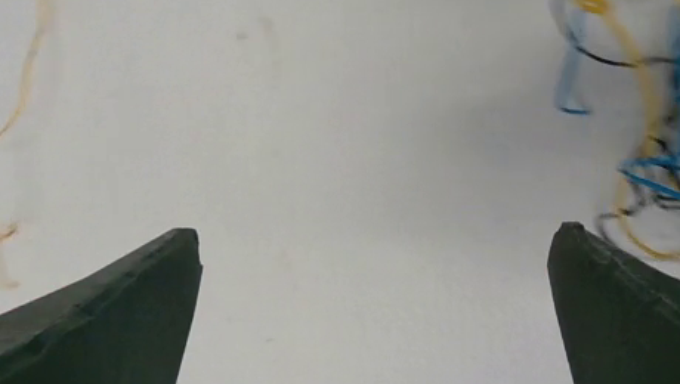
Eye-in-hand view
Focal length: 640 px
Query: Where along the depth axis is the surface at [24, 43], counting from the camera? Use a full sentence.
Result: From the lens, the surface at [24, 43] is about 0.397 meters away.
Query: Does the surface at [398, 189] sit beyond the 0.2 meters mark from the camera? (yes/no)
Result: yes
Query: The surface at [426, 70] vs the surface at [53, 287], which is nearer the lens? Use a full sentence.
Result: Weighing the surface at [426, 70] against the surface at [53, 287] for camera distance, the nearer is the surface at [426, 70].
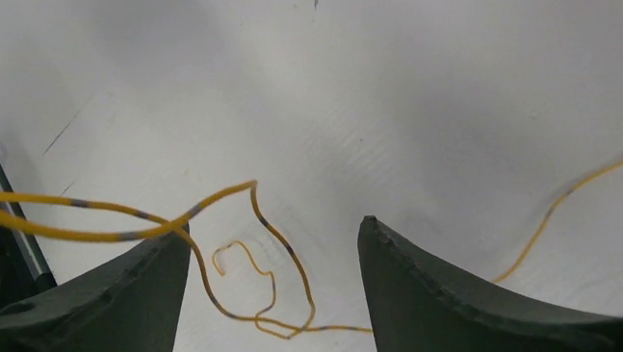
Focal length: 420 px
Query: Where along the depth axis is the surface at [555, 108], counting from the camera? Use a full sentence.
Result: From the lens, the surface at [555, 108] is about 0.205 meters away.
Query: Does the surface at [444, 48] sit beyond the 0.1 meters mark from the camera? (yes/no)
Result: yes
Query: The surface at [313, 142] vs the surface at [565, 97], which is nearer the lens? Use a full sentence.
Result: Weighing the surface at [313, 142] against the surface at [565, 97] for camera distance, the nearer is the surface at [565, 97].
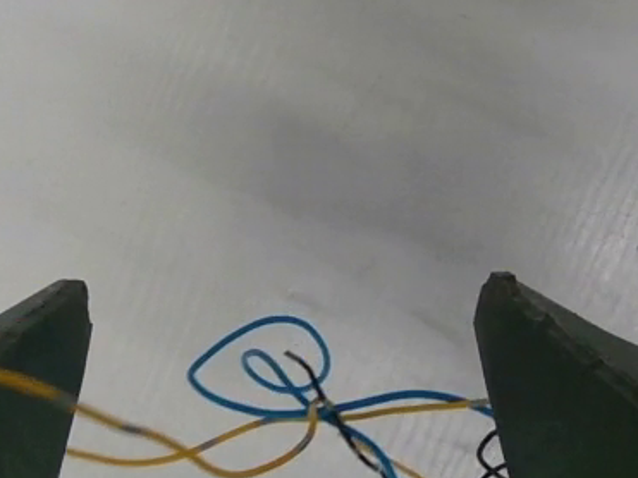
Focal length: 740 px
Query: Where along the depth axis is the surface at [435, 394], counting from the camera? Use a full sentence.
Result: From the lens, the surface at [435, 394] is about 0.239 meters away.
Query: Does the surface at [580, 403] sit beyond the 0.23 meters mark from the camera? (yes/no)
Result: no
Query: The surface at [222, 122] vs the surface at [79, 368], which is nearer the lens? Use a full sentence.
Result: Weighing the surface at [222, 122] against the surface at [79, 368] for camera distance, the nearer is the surface at [79, 368].
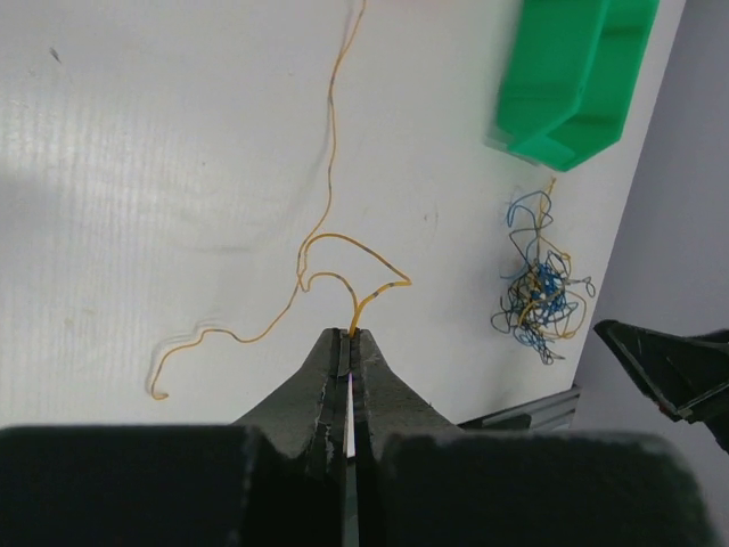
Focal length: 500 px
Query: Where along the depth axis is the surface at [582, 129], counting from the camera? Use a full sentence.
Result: From the lens, the surface at [582, 129] is about 0.523 meters away.
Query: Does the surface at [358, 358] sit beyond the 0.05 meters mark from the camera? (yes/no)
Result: yes
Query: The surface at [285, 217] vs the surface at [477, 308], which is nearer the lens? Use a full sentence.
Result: Weighing the surface at [285, 217] against the surface at [477, 308] for camera distance, the nearer is the surface at [285, 217].
